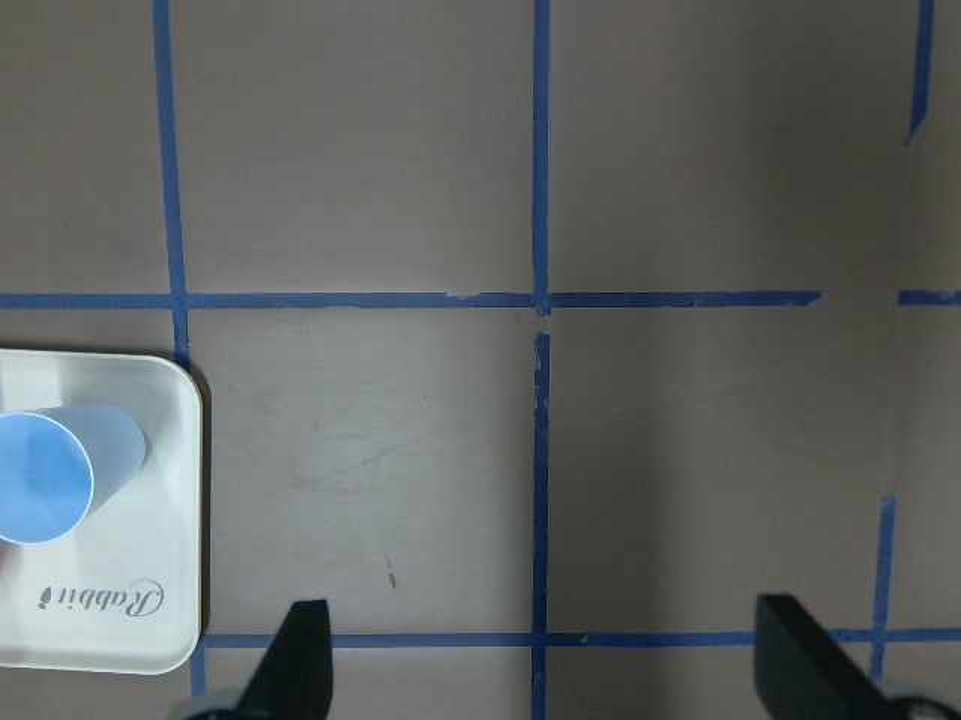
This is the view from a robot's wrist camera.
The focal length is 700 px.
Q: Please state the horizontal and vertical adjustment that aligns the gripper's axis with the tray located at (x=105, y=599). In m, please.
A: left 0.278, then down 0.143
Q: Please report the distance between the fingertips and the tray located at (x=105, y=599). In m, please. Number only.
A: 0.438
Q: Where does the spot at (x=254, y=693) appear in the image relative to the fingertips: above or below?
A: below
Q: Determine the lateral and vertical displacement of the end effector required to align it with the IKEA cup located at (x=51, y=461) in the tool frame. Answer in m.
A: left 0.295, then down 0.039
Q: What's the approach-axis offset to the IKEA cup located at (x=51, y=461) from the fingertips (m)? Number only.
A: 0.284
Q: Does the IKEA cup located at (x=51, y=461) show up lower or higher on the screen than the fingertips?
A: higher
